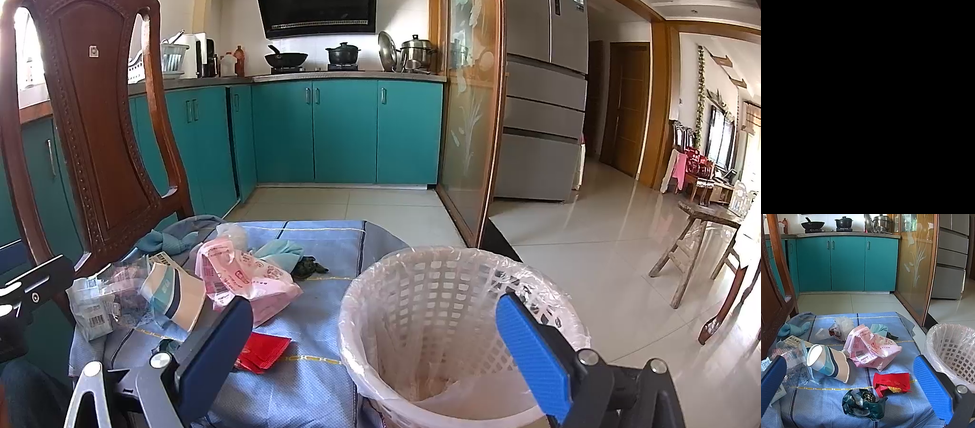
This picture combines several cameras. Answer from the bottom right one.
How wide is the pink plastic bag at (870, 349), so I know how far to open the claw? Tell me briefly. -> Roughly 8.5 centimeters.
If you measured from the camera, would the red packet at (891, 381) or the pink plastic bag at (870, 349) be closer? Answer in a sentence. -> It's the red packet.
So how far away from us is the dark green crumpled wrapper at (862, 406) in this picture? Answer in a sentence. -> I'd say 23.8 centimeters.
What's the range from the camera to the tipped paper cup at (827, 363)? Tell me briefly. -> Maybe 30.8 centimeters.
